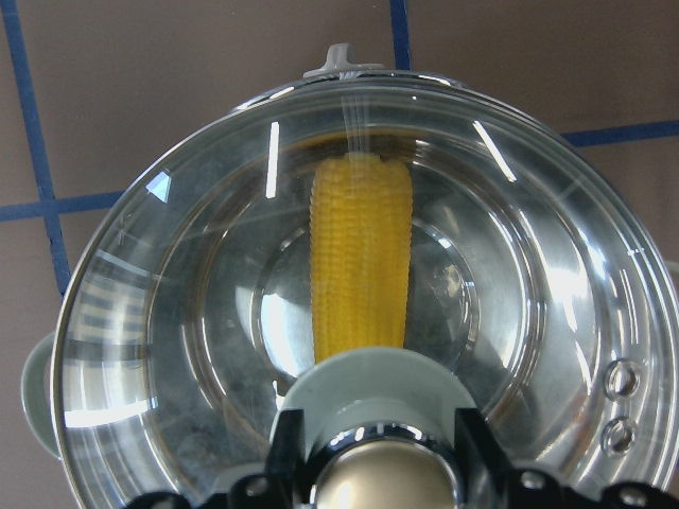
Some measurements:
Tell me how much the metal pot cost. The photo can't show what the pot cost.
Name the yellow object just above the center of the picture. An ear of corn
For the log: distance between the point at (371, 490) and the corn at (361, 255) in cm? 12.2 cm
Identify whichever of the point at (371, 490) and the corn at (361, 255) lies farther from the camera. the corn
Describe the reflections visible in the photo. Bright white streaks of light reflect off the clear lid and the shiny metal.
